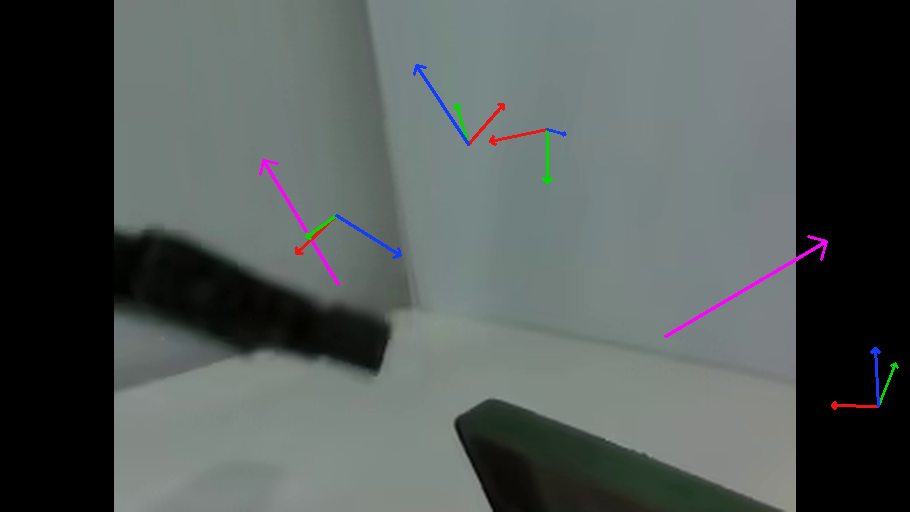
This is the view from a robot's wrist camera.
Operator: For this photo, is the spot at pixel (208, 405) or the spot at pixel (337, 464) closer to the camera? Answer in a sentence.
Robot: It looks like the spot at pixel (337, 464) is nearer.
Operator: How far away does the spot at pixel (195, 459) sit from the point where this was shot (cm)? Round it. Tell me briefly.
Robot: Somewhere near 70cm.
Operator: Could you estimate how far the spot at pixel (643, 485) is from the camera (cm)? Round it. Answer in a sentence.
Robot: Its depth is about 38cm.
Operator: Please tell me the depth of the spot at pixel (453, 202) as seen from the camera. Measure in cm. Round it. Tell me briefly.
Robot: About 89cm from the camera.
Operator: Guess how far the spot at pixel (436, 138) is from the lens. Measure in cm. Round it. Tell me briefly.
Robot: 89cm or so.
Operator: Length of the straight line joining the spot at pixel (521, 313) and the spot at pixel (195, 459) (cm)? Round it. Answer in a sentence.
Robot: It's about 25cm.
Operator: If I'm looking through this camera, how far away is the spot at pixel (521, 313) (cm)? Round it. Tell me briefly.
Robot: Looks like 87cm.
